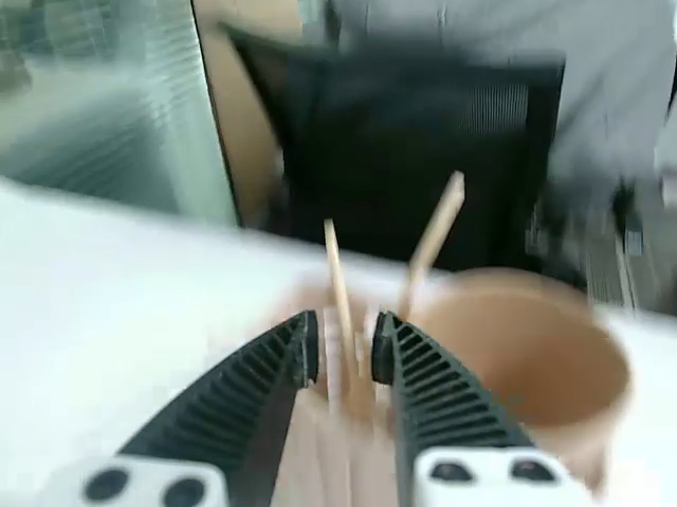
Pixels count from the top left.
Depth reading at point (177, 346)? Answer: 390 mm.
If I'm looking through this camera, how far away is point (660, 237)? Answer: 1630 mm.
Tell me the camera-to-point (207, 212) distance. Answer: 1221 mm.
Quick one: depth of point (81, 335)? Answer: 396 mm.
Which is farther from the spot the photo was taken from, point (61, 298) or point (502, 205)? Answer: Point (502, 205).
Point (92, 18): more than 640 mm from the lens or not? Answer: Yes.
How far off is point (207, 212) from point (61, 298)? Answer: 816 mm.
